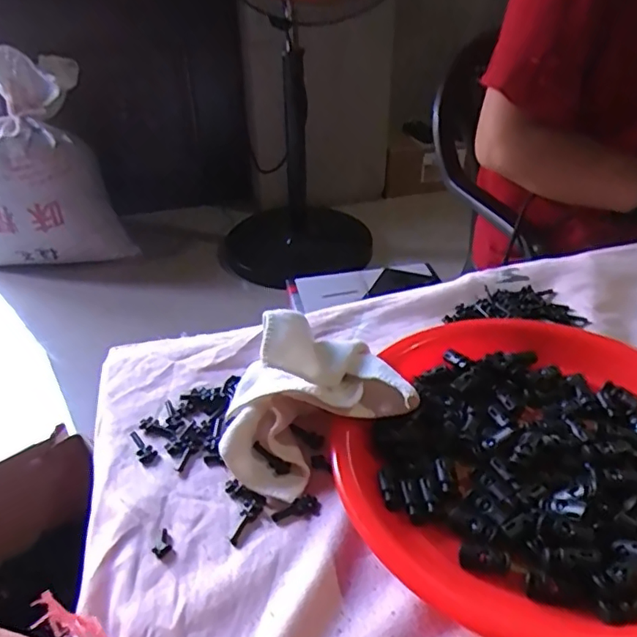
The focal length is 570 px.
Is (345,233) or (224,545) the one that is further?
(345,233)

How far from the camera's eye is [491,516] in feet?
1.077

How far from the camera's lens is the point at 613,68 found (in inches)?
24.23

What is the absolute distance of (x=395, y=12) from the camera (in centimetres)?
133.3

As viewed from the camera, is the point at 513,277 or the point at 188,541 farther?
the point at 513,277

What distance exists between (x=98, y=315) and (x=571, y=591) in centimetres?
148.9

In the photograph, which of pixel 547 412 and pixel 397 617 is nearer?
pixel 397 617

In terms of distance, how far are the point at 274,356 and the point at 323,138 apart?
3.944 ft

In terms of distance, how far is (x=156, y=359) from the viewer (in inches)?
18.01

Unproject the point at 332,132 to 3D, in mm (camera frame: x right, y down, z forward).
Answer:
(37, -482, 1470)

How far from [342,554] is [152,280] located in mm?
1267

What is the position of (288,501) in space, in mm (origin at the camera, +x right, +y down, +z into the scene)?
(-18, 114, 352)

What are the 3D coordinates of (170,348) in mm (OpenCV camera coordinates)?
(-124, 25, 474)

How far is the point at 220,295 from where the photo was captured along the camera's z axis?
1546mm

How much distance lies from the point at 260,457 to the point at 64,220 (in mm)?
1135

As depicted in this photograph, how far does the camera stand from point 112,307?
1.541 m

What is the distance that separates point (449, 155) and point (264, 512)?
0.593m

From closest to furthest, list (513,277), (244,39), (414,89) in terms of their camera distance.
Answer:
1. (513,277)
2. (244,39)
3. (414,89)

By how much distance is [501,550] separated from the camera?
310mm

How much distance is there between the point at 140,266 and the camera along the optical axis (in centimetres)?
145.2

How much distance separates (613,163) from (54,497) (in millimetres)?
852

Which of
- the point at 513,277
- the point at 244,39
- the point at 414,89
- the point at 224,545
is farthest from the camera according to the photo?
the point at 414,89

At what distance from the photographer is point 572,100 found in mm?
628
